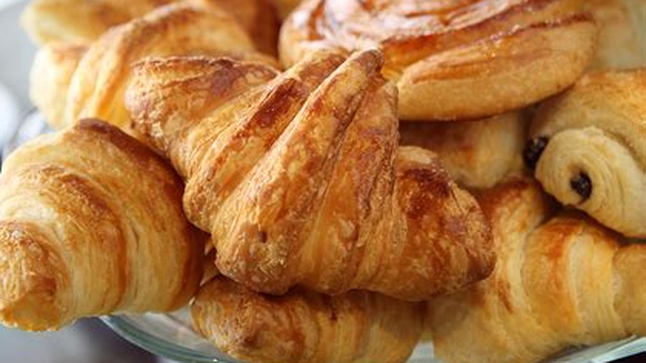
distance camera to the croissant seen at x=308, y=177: 64 centimetres
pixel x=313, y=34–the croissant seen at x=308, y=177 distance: 12 centimetres
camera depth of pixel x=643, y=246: 68 centimetres
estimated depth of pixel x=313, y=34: 74 centimetres
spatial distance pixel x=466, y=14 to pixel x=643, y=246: 11 centimetres
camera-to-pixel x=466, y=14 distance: 73 centimetres
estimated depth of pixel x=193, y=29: 74 centimetres
